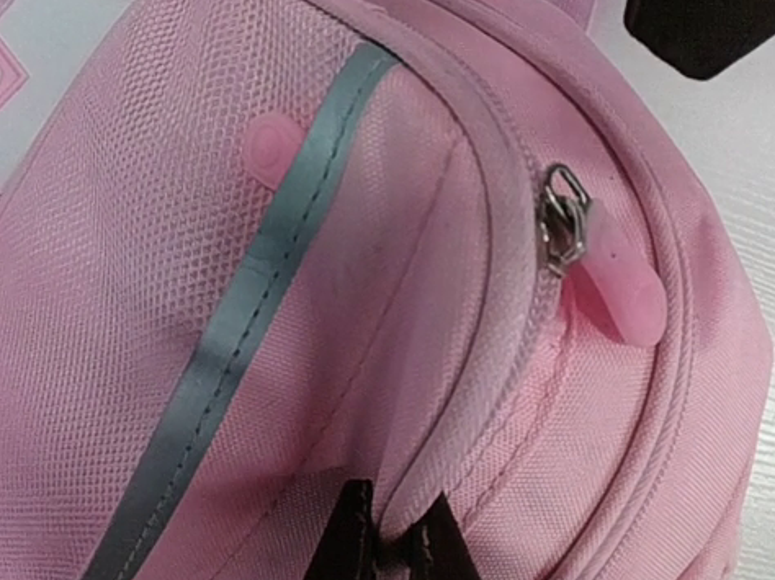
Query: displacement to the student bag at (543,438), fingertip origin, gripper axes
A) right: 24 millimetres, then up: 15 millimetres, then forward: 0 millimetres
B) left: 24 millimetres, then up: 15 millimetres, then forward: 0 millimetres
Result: A) right: 24 millimetres, then up: 15 millimetres, then forward: 0 millimetres
